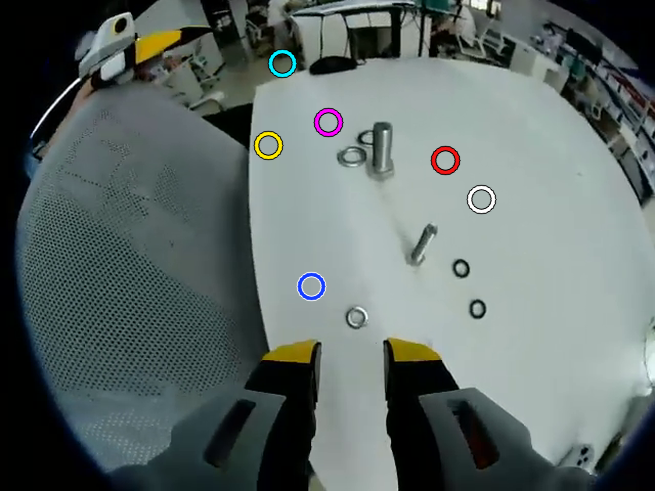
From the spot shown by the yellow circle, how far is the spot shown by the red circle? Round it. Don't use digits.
twenty-five centimetres
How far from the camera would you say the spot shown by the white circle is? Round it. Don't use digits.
twenty-one centimetres
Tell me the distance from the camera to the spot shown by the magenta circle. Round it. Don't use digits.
twenty-nine centimetres
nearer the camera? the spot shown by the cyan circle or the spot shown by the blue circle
the spot shown by the blue circle
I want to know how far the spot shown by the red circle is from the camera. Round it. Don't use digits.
twenty-four centimetres
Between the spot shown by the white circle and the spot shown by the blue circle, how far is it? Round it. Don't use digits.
twenty-two centimetres
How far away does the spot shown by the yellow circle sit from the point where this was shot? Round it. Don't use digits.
twenty-nine centimetres
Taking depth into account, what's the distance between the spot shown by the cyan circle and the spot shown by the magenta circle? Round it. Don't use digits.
three hundred thirty-one centimetres
